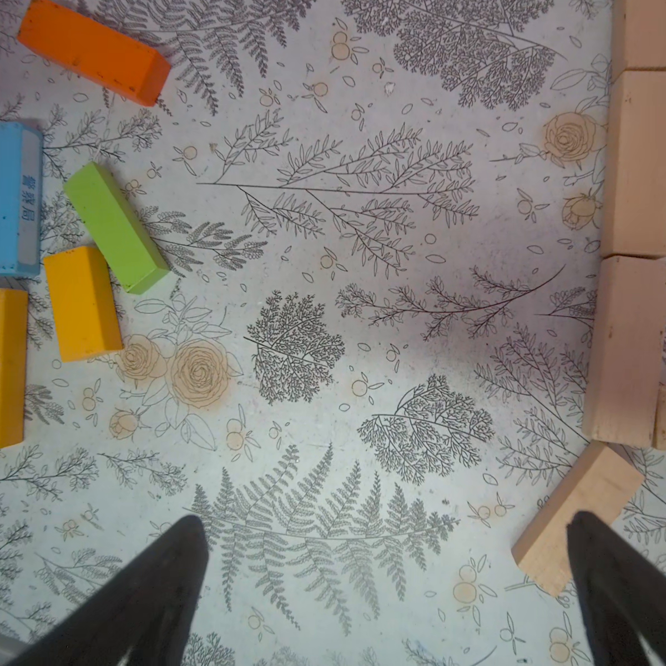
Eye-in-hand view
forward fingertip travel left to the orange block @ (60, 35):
21.3 centimetres
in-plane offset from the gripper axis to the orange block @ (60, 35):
left by 20.1 centimetres; up by 13.4 centimetres
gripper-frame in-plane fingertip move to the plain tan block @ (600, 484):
right by 11.0 centimetres; down by 6.6 centimetres
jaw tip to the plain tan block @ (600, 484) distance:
15.0 centimetres
